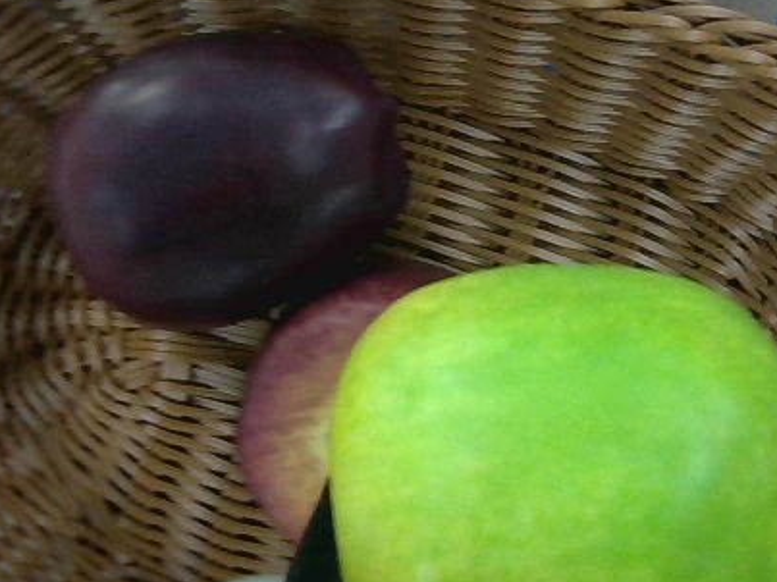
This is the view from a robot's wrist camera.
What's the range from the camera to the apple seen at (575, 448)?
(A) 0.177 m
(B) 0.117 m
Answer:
(B)
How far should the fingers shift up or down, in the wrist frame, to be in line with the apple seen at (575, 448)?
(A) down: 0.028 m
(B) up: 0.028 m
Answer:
(B)
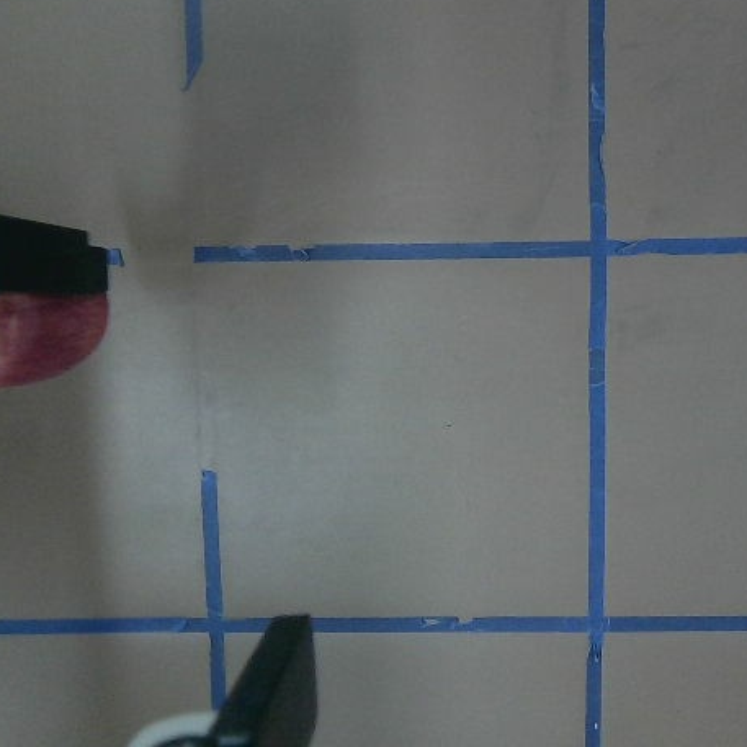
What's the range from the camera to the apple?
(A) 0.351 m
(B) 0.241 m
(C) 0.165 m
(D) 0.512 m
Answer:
(A)
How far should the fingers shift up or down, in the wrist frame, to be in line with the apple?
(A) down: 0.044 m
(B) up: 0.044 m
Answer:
(B)
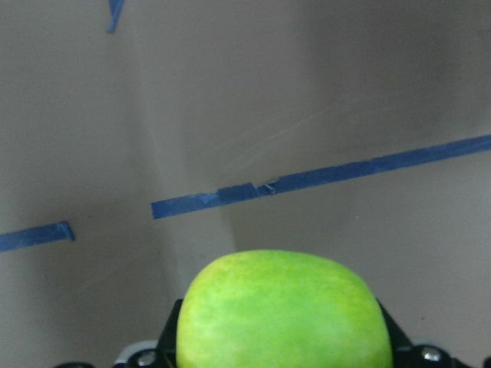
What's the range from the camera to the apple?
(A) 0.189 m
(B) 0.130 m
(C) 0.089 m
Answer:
(B)
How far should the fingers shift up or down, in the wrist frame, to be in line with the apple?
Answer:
Up: 0.016 m
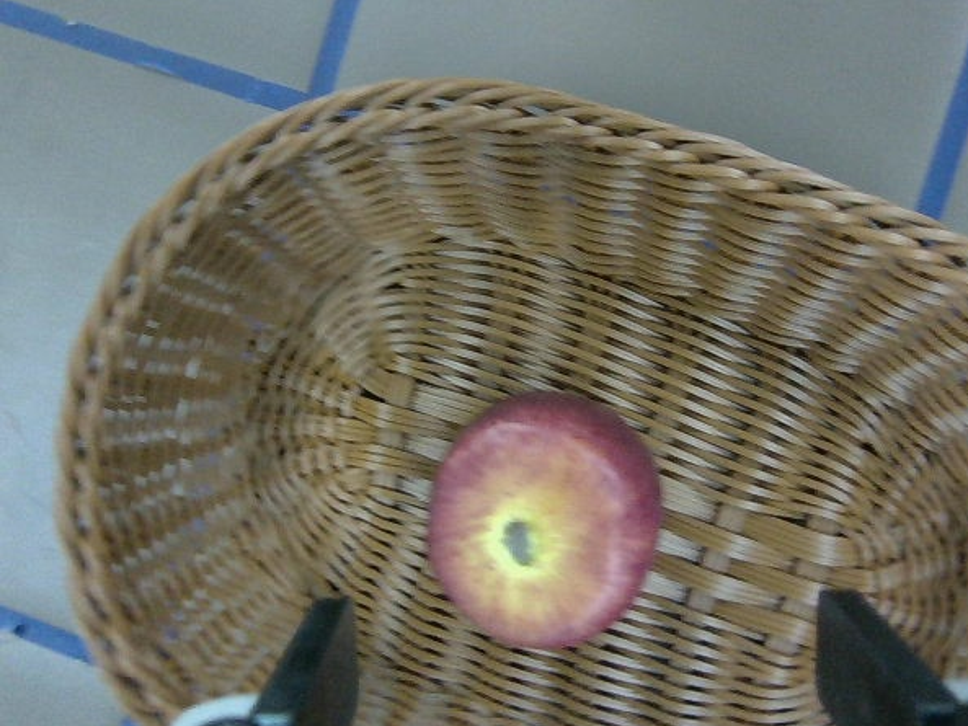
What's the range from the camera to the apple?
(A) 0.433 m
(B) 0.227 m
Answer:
(B)
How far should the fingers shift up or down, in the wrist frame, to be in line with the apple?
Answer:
Up: 0.004 m
